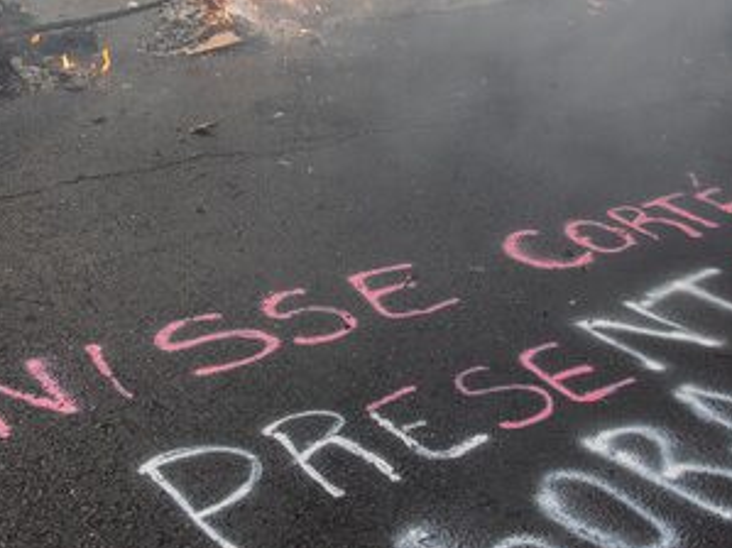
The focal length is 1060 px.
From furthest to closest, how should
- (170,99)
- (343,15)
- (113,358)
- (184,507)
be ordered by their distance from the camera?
(343,15) → (170,99) → (113,358) → (184,507)

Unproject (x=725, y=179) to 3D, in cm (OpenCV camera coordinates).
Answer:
(149, -39, 441)

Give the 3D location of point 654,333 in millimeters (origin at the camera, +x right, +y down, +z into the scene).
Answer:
(884, 181, 3283)

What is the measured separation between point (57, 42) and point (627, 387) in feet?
12.4

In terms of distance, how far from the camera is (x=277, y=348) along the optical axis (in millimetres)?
3082

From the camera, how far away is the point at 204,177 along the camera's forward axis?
4.23 m

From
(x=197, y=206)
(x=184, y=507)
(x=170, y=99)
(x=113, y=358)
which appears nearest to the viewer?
(x=184, y=507)

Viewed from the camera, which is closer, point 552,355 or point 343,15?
point 552,355

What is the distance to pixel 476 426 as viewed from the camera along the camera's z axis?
279 centimetres

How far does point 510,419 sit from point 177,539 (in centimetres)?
95

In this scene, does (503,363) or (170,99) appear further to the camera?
(170,99)

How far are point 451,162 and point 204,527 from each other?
241 centimetres

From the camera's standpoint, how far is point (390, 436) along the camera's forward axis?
8.97ft

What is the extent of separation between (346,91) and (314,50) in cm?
73

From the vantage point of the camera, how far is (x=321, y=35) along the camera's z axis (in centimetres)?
611

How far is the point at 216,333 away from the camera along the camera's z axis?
314 centimetres

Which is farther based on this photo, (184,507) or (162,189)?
(162,189)

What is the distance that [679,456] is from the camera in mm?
2739

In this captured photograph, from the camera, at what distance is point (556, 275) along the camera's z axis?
11.8 ft

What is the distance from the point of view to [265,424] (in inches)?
108

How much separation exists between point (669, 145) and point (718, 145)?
9.1 inches

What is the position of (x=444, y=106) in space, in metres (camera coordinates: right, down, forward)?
(0.38, -0.81, 5.09)

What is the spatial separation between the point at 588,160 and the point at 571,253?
890 millimetres
